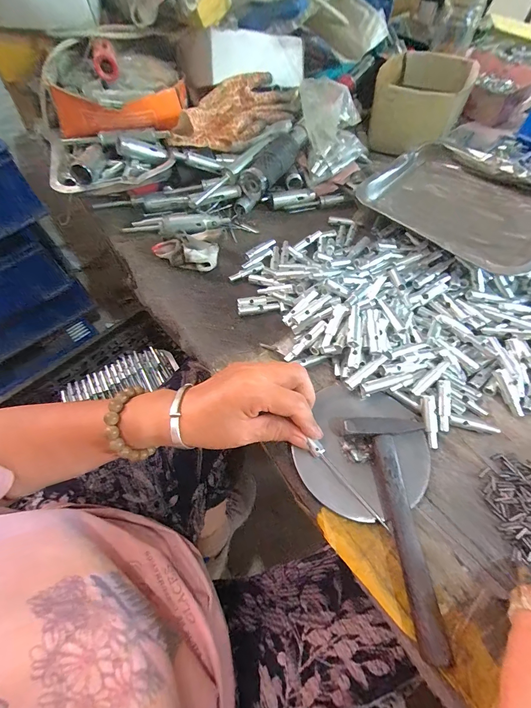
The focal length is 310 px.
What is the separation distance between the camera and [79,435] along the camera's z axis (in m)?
0.290

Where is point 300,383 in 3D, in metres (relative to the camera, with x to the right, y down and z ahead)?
(0.031, 0.027, 0.284)

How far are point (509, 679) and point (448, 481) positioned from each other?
0.130 metres

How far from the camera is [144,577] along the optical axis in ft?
1.053

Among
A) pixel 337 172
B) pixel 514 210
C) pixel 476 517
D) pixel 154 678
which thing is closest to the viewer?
pixel 154 678

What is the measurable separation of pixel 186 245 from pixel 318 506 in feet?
1.101

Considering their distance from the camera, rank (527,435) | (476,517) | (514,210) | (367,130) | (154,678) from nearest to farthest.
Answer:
1. (154,678)
2. (476,517)
3. (527,435)
4. (514,210)
5. (367,130)

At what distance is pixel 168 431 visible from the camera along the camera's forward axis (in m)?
0.276

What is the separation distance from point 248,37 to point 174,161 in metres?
0.215

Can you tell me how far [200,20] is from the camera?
1.456 ft

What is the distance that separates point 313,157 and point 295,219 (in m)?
0.098

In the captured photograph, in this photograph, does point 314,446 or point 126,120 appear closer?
point 314,446

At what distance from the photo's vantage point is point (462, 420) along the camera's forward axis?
31.4 cm

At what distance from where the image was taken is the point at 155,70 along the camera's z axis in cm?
46.9

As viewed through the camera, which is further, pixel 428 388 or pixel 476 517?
pixel 428 388

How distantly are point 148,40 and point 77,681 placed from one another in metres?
0.728

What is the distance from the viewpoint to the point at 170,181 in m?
0.469

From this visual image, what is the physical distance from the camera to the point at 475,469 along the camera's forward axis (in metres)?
0.299

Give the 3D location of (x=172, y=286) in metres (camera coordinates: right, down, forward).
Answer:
(-0.124, -0.089, 0.415)

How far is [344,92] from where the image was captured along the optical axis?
465mm

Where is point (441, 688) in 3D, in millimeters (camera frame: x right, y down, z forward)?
(126, 238, 224)

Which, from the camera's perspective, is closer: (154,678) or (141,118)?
(154,678)

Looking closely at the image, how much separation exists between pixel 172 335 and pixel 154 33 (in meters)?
0.516
